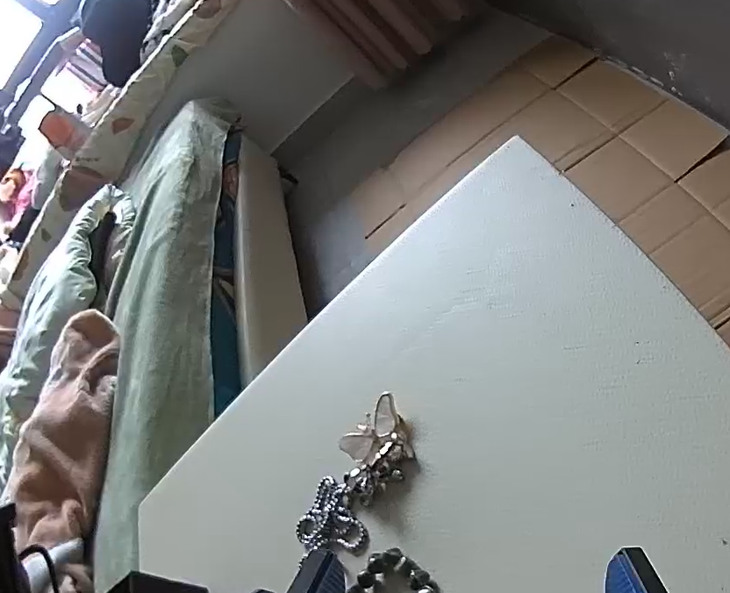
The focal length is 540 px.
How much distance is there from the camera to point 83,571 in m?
0.468

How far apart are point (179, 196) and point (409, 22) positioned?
894 mm

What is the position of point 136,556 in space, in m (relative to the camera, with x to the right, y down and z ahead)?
(-0.222, 0.220, 0.426)

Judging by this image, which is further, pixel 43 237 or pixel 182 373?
pixel 43 237

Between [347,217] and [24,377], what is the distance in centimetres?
86.1

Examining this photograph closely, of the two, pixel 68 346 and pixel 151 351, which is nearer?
pixel 151 351

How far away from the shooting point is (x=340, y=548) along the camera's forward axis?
0.832ft

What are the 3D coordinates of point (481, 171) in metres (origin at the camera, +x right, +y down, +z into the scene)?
(0.068, -0.079, 0.324)

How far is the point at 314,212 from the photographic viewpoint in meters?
1.552

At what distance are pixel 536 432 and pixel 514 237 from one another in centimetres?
11.0

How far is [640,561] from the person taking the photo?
88 mm

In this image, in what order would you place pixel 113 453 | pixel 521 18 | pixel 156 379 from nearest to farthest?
pixel 113 453, pixel 156 379, pixel 521 18

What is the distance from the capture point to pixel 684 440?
0.520 ft

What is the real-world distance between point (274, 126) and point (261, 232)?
28.49 inches

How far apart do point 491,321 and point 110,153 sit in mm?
1765

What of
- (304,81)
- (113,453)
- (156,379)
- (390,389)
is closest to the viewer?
(390,389)

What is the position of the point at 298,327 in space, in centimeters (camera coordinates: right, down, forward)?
(-12.3, 5.5, 100.5)

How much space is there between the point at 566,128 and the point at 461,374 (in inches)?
35.76

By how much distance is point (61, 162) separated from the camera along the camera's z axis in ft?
7.021

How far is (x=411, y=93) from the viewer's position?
1.553 meters

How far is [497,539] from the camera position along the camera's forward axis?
194 millimetres

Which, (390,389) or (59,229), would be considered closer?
(390,389)

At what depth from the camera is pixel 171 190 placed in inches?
41.05
